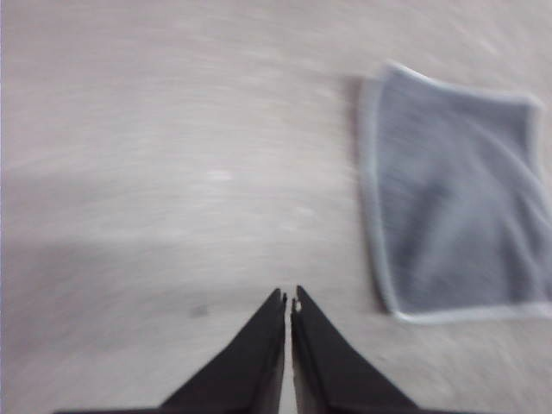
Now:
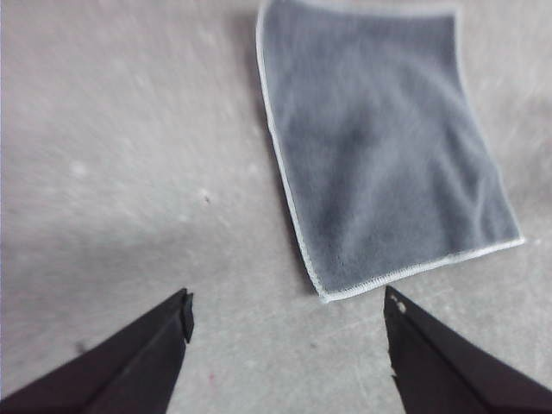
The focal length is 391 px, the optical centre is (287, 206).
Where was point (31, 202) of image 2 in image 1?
[186, 193]
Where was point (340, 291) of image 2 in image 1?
[409, 314]
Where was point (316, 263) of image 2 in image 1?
[391, 286]
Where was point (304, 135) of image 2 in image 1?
[393, 181]
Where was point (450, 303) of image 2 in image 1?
[505, 350]
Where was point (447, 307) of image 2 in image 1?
[502, 353]
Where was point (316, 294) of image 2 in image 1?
[387, 313]
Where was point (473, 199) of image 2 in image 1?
[536, 260]
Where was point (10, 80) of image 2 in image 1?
[184, 103]
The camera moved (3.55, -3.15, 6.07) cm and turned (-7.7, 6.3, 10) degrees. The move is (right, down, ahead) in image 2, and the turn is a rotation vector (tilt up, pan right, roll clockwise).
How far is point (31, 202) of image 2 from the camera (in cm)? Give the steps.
Same point in image 1: (186, 193)
Lens distortion: small
Corrected for the turn = (186, 193) rotated by (7.7, -6.3, -10) degrees = (132, 161)
Shift in x = 132 - 31 = 101 px
Pixels from centre = 132 - 287 = -155 px
Depth = (focal length * move right - pixels from centre * move ahead) / shift = (391 * 3.55 - (-155) * 6.07) / 101 = (1388.05 - (-940.85)) / 101 = 2328.9 / 101 = 23.1 cm
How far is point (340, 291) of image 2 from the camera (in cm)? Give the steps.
Same point in image 1: (409, 314)
Lens distortion: small
Corrected for the turn = (409, 314) rotated by (7.7, -6.3, -10) degrees = (372, 239)
Shift in y = 239 - 291 = -52 px
Pixels from centre = 239 - 206 = 33 px
Depth = (focal length * move down - pixels from centre * move ahead) / shift = (391 * (-3.15) - 33 * 6.07) / (-52) = (-1231.65 - 200.31) / (-52) = -1431.96 / (-52) = 27.5 cm
